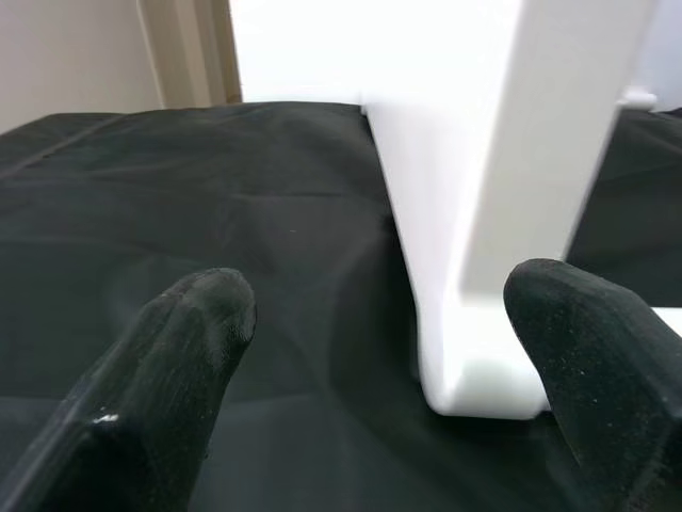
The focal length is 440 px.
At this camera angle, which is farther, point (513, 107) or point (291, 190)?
point (291, 190)

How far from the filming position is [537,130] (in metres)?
0.124

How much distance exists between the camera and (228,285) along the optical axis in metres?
0.090

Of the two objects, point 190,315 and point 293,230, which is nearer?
point 190,315

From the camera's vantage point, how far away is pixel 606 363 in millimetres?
68

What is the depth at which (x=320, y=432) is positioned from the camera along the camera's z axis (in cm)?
16.8

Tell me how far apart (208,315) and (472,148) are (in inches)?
3.79

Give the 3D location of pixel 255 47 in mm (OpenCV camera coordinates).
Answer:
(-124, -290, 599)

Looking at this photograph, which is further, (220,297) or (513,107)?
(513,107)

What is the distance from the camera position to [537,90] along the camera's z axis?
0.387 feet

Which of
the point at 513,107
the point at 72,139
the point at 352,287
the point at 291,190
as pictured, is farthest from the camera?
the point at 72,139

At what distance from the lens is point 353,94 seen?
0.632m

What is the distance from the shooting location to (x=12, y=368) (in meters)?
0.202

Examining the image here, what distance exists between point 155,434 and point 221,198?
0.335 m

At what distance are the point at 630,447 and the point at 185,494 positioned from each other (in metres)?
0.070

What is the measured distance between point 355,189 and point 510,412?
26.0 cm

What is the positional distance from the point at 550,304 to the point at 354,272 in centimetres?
19.0

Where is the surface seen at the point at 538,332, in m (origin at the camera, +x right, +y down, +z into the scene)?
(0.040, 0.016, 0.089)

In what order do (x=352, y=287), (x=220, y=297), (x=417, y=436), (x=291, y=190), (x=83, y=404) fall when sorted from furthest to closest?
(x=291, y=190) > (x=352, y=287) > (x=417, y=436) > (x=220, y=297) > (x=83, y=404)

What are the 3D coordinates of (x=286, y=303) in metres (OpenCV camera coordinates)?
(-0.033, 0.027, 0.243)

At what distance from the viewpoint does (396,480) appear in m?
0.150

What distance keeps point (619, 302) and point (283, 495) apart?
0.409 feet

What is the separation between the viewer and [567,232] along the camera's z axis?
14.2 cm
